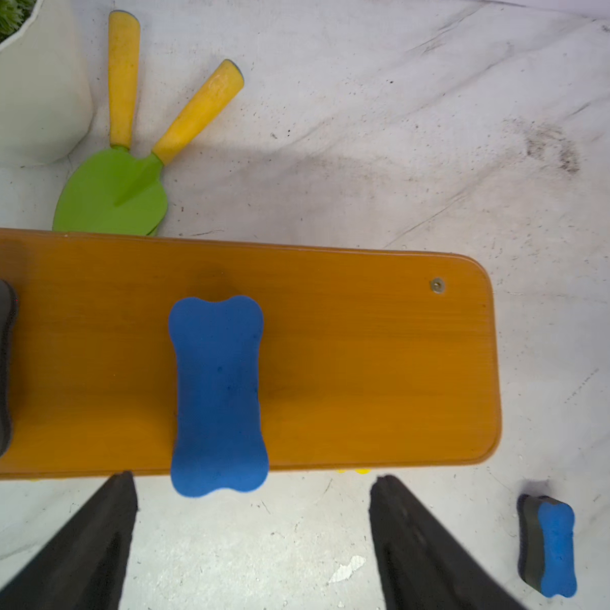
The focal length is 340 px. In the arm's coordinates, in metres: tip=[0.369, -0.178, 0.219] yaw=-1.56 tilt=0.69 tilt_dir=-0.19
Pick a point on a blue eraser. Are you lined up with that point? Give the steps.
Blue eraser: at (220, 456)
Where the gripper would land if lowered vertically: (243, 463)
Error right in the image: about -0.008 m
Error up in the image: about 0.002 m
Image right, in the arm's axes = (cos(yaw), sin(yaw)) = (cos(-1.56), sin(-1.56)) = (0.011, -1.000)
Image up, in the arm's axes = (-sin(yaw), cos(yaw)) = (1.000, 0.011)
Move = error right * image right + error up * image up = -0.008 * (0.011, -1.000) + 0.002 * (1.000, 0.011) = (0.002, 0.008) m
New position = tip + move = (0.369, -0.178) + (0.002, 0.008) = (0.371, -0.170) m
Distance to move = sqrt(0.002^2 + 0.008^2) = 0.008 m
Lined up (within 0.02 m)? 0.008 < 0.02, so yes
